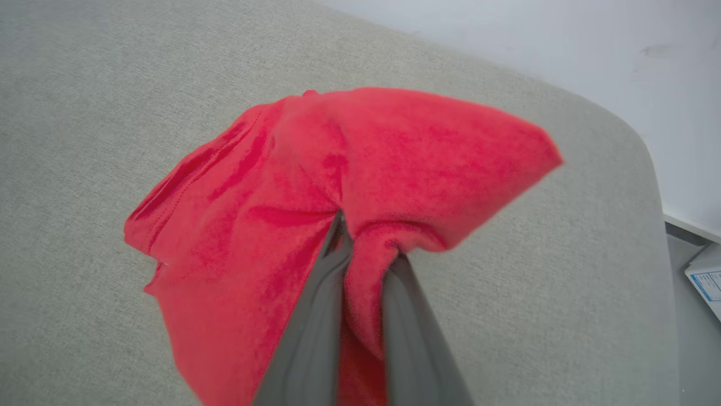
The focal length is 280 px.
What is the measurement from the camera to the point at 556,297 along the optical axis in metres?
0.218

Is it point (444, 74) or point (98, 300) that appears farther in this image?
point (444, 74)

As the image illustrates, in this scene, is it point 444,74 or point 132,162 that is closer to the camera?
point 132,162

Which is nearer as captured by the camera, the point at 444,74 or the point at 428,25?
the point at 444,74

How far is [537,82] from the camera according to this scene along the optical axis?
337 millimetres

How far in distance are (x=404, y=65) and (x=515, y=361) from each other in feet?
0.981

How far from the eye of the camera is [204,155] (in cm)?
21.0

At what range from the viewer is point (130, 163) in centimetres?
22.1

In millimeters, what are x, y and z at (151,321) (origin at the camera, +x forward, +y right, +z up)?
(185, -143, -85)

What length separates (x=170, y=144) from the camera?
0.758 ft

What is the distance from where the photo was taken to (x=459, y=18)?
443 millimetres

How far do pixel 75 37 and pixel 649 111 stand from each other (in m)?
0.813

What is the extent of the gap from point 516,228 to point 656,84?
423 mm

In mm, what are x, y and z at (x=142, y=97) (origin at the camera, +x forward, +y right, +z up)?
(248, -200, 93)

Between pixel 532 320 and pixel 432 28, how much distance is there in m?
0.469

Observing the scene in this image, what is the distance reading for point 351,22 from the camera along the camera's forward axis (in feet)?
1.114

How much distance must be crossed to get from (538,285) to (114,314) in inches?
12.55

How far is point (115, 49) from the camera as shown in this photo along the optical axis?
0.894ft

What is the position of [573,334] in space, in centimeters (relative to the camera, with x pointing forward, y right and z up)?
(20.9, 16.9, -10.7)

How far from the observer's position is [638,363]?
8.12 inches

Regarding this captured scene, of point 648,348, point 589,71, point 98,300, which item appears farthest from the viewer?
point 589,71

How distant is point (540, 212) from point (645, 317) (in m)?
0.124

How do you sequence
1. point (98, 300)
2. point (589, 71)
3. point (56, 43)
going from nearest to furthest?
1. point (98, 300)
2. point (56, 43)
3. point (589, 71)
